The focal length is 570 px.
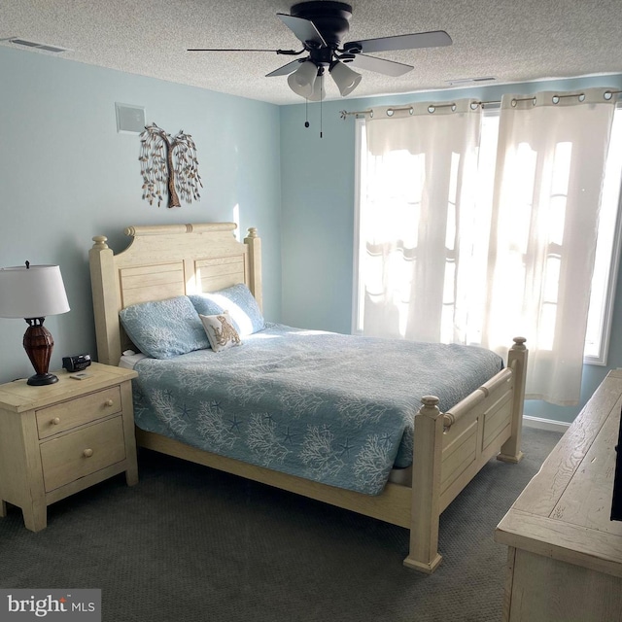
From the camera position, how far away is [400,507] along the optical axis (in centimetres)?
253

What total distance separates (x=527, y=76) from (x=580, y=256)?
122 centimetres

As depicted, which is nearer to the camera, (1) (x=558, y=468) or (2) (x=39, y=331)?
(1) (x=558, y=468)

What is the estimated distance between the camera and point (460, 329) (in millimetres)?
4312

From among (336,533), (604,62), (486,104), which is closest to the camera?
(336,533)

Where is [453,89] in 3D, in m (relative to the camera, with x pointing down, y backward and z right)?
(-1.61, -4.17, 1.04)

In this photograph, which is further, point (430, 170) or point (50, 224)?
point (430, 170)

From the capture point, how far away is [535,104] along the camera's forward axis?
3.83 metres

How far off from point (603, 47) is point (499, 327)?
1.93m

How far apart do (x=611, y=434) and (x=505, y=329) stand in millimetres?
2369

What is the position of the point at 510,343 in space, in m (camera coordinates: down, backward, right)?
(0.24, -4.17, 1.45)

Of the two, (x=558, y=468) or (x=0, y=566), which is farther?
(x=0, y=566)

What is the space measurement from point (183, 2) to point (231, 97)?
2.15m

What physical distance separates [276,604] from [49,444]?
53.6 inches

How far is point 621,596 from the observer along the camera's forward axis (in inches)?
48.8

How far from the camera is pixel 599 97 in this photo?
3.63 meters

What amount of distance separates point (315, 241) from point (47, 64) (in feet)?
8.05

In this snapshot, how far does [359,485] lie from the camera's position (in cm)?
254

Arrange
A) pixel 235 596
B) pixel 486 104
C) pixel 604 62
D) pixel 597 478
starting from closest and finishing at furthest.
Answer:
1. pixel 597 478
2. pixel 235 596
3. pixel 604 62
4. pixel 486 104

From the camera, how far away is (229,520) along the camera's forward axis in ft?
9.52

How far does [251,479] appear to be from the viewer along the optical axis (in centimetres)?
312

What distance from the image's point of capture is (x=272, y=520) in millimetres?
2898

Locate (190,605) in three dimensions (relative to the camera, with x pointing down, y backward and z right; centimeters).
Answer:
(117, -227, -47)
